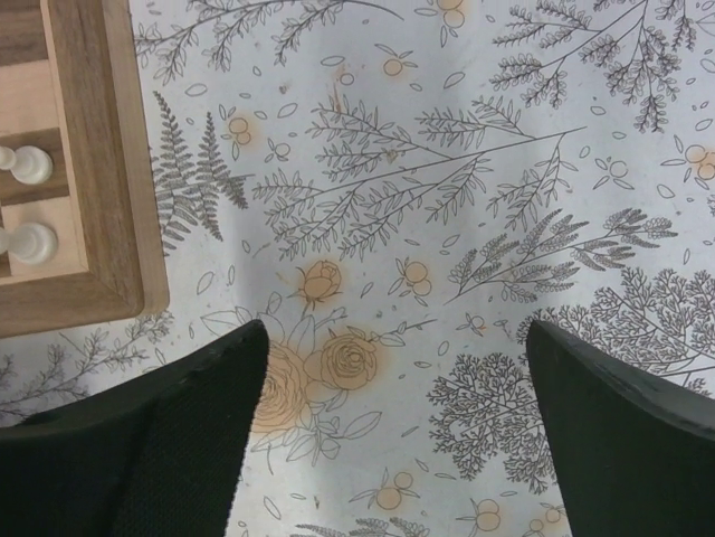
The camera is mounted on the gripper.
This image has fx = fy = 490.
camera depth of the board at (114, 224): 205 mm
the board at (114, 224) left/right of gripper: Left
